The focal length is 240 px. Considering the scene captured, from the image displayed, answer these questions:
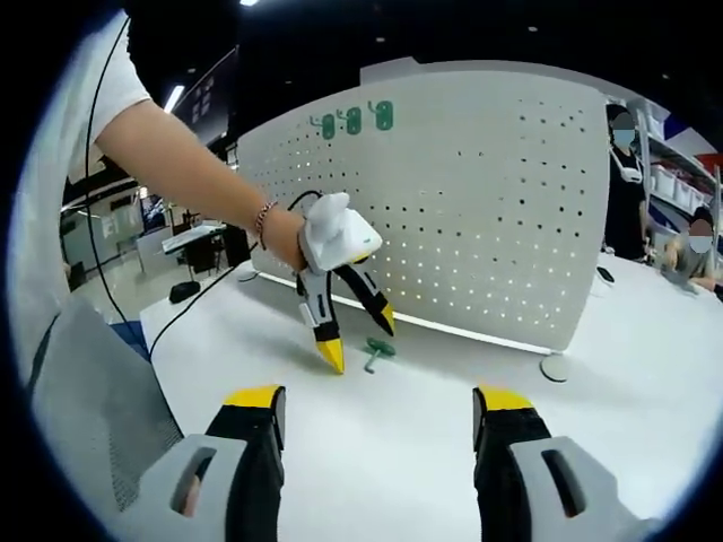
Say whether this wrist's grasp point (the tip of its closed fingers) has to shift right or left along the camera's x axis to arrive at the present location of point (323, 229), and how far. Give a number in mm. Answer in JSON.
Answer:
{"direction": "left", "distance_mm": 63}

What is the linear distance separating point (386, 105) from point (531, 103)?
19.2cm

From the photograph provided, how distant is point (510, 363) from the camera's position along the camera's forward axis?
27.5cm

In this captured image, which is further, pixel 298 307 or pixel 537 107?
pixel 298 307

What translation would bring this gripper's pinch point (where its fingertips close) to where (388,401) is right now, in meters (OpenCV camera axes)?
(0.003, 0.083, 0.113)

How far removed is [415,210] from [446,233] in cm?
5.3

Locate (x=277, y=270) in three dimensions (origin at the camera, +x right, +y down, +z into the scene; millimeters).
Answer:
(-233, -16, 538)

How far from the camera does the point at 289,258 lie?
27.7 centimetres

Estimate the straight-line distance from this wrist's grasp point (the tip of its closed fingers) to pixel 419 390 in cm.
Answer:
15.4

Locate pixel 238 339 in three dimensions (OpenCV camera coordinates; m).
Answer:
(-0.227, 0.103, 0.343)

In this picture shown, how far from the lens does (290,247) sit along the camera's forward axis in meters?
0.273

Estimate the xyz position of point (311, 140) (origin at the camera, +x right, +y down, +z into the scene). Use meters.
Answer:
(-0.110, -0.235, 0.352)

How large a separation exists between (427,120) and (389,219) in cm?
15.2

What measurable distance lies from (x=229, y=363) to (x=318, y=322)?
0.552ft

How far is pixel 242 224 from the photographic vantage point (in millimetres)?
268

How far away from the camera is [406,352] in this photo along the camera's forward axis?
1.039 feet

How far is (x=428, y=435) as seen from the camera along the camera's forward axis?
0.643 feet

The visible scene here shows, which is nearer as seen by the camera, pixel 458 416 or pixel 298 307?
pixel 458 416

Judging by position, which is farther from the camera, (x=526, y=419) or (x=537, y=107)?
(x=537, y=107)

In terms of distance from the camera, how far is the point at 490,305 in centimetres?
30.2

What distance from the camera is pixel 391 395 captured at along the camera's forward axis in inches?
9.80

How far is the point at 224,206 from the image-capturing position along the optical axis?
24.0 cm

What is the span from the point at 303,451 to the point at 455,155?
0.368 metres

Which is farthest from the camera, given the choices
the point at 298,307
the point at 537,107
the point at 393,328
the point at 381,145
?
the point at 298,307

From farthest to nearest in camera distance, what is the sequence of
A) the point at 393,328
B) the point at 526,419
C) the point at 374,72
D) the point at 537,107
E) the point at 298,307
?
the point at 374,72, the point at 298,307, the point at 393,328, the point at 537,107, the point at 526,419

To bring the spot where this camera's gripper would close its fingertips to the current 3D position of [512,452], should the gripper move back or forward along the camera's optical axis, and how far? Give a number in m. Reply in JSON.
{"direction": "back", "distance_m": 0.082}

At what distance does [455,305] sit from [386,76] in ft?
10.240
